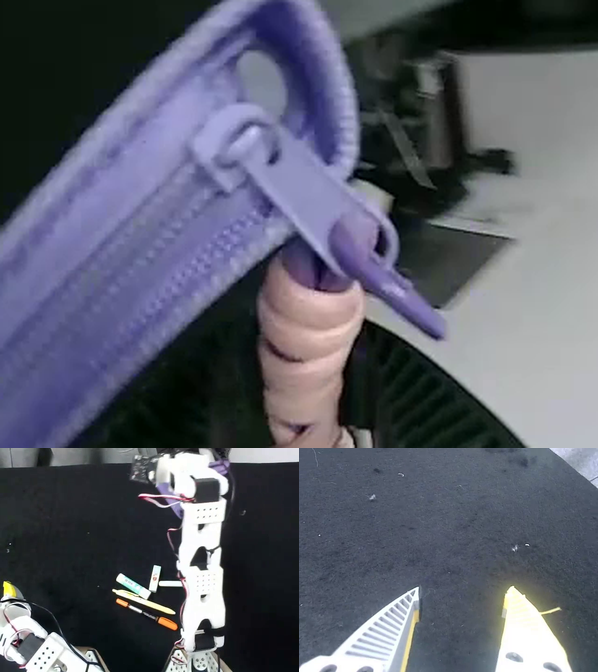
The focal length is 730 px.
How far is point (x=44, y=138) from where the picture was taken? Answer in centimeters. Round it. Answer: About 29 cm.
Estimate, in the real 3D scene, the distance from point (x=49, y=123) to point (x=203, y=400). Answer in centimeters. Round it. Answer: approx 22 cm
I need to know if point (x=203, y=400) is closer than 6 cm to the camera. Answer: No
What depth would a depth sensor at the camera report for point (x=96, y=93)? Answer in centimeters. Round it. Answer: 31 cm from the camera.
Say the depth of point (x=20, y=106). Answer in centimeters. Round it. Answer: I'd estimate 29 cm.
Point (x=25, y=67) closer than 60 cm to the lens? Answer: Yes
